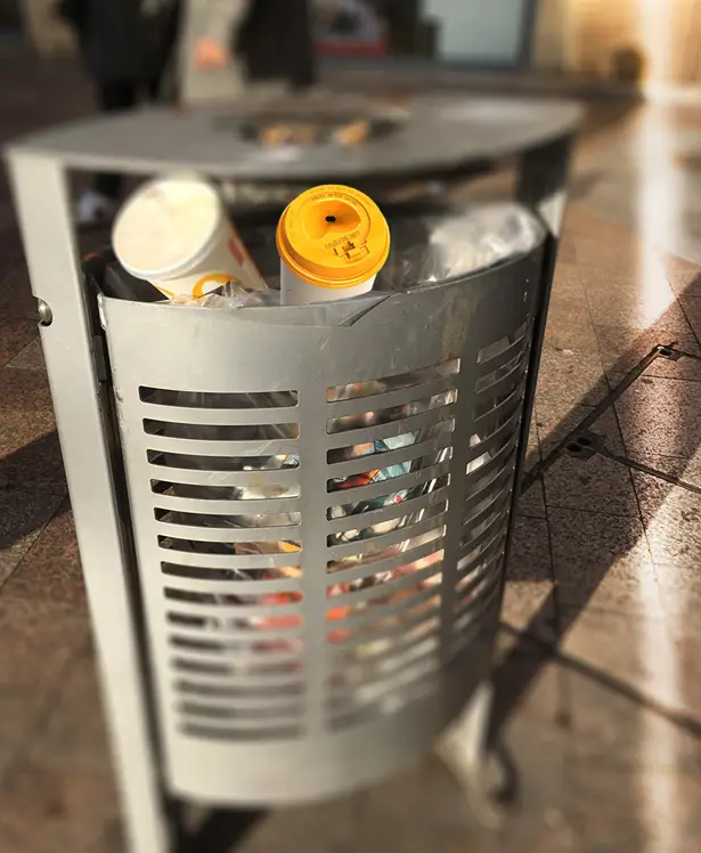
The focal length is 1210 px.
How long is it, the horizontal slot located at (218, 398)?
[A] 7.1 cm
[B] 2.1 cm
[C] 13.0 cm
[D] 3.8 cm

C

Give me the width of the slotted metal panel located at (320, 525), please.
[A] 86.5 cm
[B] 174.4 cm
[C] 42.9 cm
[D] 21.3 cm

C

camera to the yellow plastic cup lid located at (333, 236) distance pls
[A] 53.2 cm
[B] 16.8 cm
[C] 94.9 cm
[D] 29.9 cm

C

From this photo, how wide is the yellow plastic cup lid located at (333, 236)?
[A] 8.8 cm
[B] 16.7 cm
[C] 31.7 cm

A

